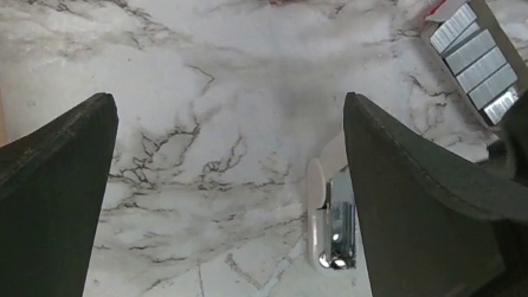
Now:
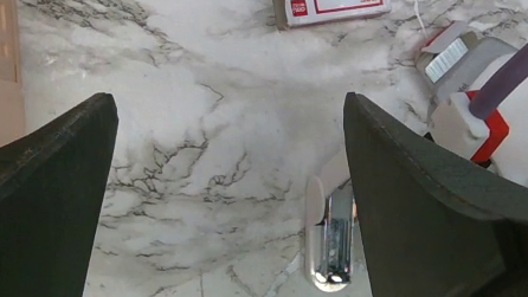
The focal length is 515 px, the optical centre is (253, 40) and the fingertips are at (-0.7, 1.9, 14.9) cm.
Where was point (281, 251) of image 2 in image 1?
[282, 237]
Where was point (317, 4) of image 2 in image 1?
out of view
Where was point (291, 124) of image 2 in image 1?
[288, 104]
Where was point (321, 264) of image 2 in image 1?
[324, 249]
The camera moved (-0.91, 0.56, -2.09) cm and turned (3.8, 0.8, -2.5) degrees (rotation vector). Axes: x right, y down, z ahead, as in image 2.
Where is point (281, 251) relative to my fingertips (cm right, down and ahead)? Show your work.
In image 1: (282, 237)
Lens distortion: small
Corrected for the turn = (282, 237) rotated by (-3.8, -0.8, 2.5) degrees = (266, 278)
Disparity in y = 278 - 251 = 27 px
Pixels from centre = 278 - 40 = 238 px
Depth = (focal length * move down - pixels from centre * move ahead) / disparity = (515 * 0.56 - 238 * (-2.09)) / 27 = (288.4 - (-497.42)) / 27 = 785.82 / 27 = 29.1 cm
Right of the camera = (x - centre x) * depth / focal length = (281 - 253) * 29.1 / 515 = 1.6 cm
Down from the camera = (y - centre y) * depth / focal length = (251 - 40) * 29.1 / 515 = 11.9 cm
From the fingertips = (right, down, depth) - fingertips = (1.6, 11.9, 29.1) - (-0.7, 1.9, 14.9) = (2.3, 10.0, 14.2) cm
Between the fingers? no
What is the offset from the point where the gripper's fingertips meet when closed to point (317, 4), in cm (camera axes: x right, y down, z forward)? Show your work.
In image 1: out of view, so can't triangulate
Estimated depth: about 30.2 cm
Right of the camera = (x - centre x) * depth / focal length = (317 - 253) * 30.2 / 515 = 3.8 cm
Down from the camera = (y - centre y) * depth / focal length = (4 - 40) * 30.2 / 515 = -2.1 cm
From the fingertips = (right, down, depth) - fingertips = (3.8, -2.1, 30.2) - (-0.7, 1.9, 14.9) = (4.5, -4.0, 15.3) cm
Between the fingers? no
